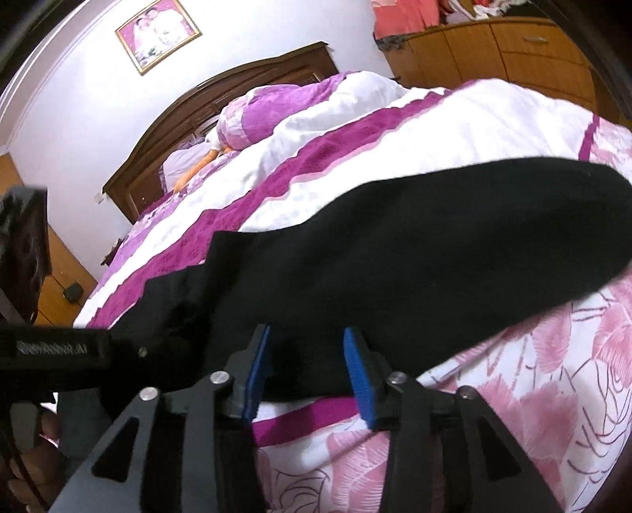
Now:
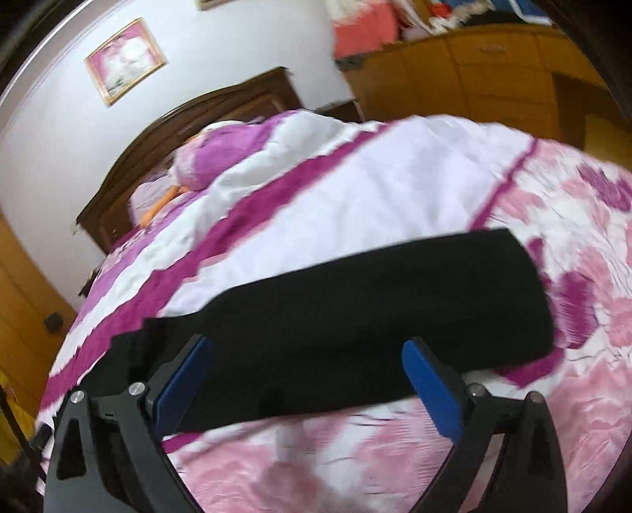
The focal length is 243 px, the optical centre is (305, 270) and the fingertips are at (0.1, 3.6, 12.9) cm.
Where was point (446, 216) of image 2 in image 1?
[559, 150]
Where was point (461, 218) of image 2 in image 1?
[571, 154]
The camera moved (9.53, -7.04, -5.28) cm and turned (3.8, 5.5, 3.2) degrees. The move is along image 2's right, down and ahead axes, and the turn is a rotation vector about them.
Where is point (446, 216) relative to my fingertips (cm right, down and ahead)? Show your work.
Match in image 1: (559, 150)
Lens distortion: too large to triangulate
Depth ≈ 19.0 cm
Right of the camera ≈ 12.8 cm
Down from the camera ≈ -5.0 cm
Offset = (right, down, depth) - fingertips = (12.8, -5.0, 19.0) - (0.1, 3.6, 12.9) = (12.7, -8.6, 6.1) cm
Would closing now pinch that exact spot? no
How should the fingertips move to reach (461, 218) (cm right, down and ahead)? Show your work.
Match in image 1: (571, 154)
Lens distortion: too large to triangulate
Depth ≈ 18.0 cm
Right of the camera ≈ 14.0 cm
Down from the camera ≈ -4.7 cm
Offset = (right, down, depth) - fingertips = (14.0, -4.7, 18.0) - (0.1, 3.6, 12.9) = (13.9, -8.3, 5.1) cm
Would closing now pinch that exact spot? no
